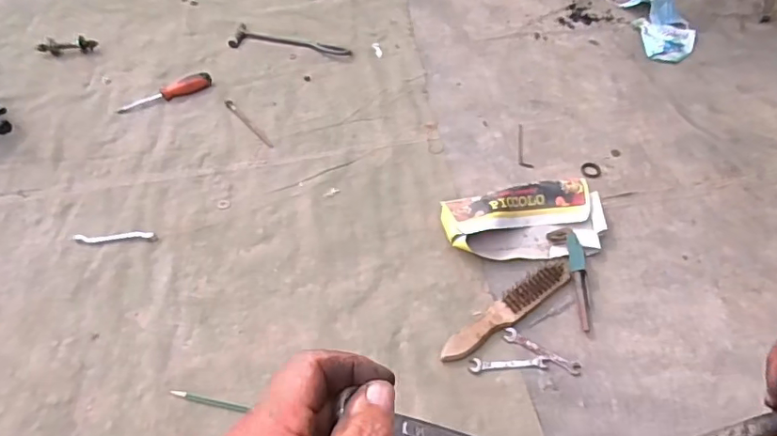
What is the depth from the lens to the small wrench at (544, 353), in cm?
81.6
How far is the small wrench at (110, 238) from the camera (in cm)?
94.4
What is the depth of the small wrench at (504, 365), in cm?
80.2
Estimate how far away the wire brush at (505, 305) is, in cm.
84.0
